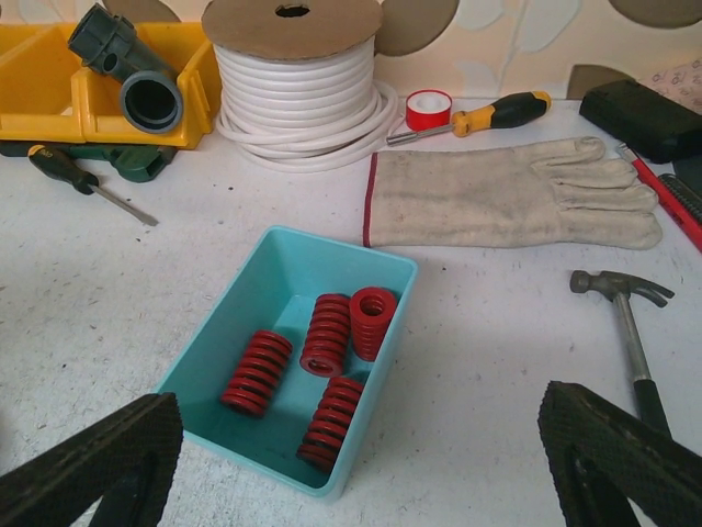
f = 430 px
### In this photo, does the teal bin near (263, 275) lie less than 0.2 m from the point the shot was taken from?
No

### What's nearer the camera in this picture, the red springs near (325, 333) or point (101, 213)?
red springs near (325, 333)

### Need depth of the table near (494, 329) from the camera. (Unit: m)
0.311

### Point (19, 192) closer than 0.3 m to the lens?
No

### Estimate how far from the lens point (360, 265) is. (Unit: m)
0.288

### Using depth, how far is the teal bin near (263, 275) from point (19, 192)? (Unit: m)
0.343

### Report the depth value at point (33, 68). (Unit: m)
0.511

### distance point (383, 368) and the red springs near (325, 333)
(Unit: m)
0.052

